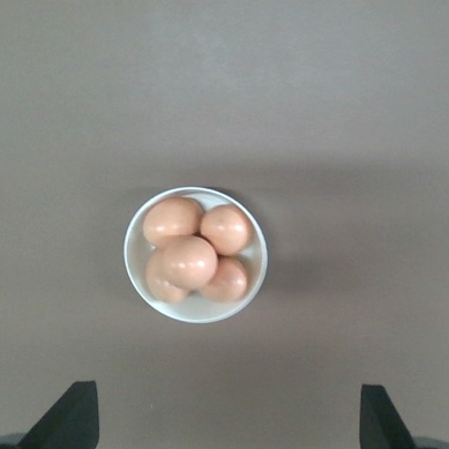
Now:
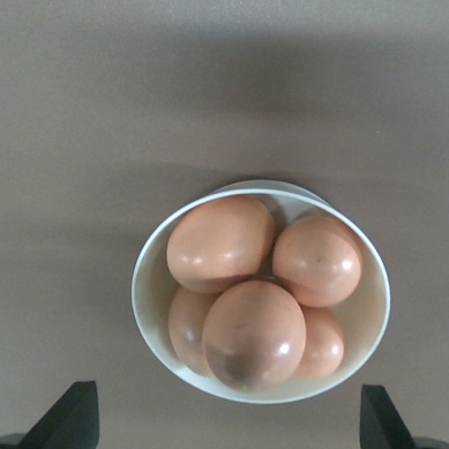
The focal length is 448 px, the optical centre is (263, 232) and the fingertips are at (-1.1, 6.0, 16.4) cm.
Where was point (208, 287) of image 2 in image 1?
[165, 244]
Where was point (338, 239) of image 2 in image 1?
[234, 213]
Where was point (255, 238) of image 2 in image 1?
[189, 215]
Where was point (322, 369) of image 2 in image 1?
[233, 293]
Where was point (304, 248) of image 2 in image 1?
[215, 217]
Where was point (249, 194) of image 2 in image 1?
[188, 196]
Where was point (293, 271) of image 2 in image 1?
[210, 231]
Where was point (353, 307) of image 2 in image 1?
[251, 258]
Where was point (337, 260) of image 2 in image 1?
[232, 223]
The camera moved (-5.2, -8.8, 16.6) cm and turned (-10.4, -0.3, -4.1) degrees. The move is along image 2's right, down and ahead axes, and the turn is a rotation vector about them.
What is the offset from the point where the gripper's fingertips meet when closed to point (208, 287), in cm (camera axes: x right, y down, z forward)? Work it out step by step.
In image 1: (165, 244)
Lens distortion: small
Without the rotation = (165, 244) rotated by (10.4, 0.3, 4.1) degrees = (169, 155)
Parallax in y = 155 - 287 = -132 px
Pixels from centre = 155 - 232 = -77 px
Depth = (focal length · move down - pixels from centre · move ahead) / parallax = (448 · (-8.8) - (-77) · 16.6) / (-132) = (-3942.4 - (-1278.2)) / (-132) = -2664.2 / (-132) = 20.2 cm
Right of the camera = (x - centre x) · depth / focal length = (208 - 263) · 20.2 / 448 = -2.5 cm
Down from the camera = (y - centre y) · depth / focal length = (287 - 232) · 20.2 / 448 = 2.5 cm
Offset = (right, down, depth) - fingertips = (-2.5, 2.5, 20.2) - (-1.1, 6.0, 16.4) = (-1.4, -3.5, 3.8) cm
Between the fingers? no
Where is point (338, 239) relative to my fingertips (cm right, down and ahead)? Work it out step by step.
In image 1: (234, 213)
Lens distortion: small
Without the rotation = (234, 213) rotated by (10.4, 0.3, 4.1) degrees = (240, 128)
Parallax in y = 128 - 239 = -111 px
Pixels from centre = 128 - 232 = -104 px
Depth = (focal length · move down - pixels from centre · move ahead) / parallax = (448 · (-8.8) - (-104) · 16.6) / (-111) = (-3942.4 - (-1726.4)) / (-111) = -2216 / (-111) = 20.0 cm
Right of the camera = (x - centre x) · depth / focal length = (338 - 263) · 20.0 / 448 = 3.3 cm
Down from the camera = (y - centre y) · depth / focal length = (239 - 232) · 20.0 / 448 = 0.3 cm
Offset = (right, down, depth) - fingertips = (3.3, 0.3, 20.0) - (-1.1, 6.0, 16.4) = (4.4, -5.7, 3.6) cm
Between the fingers? no
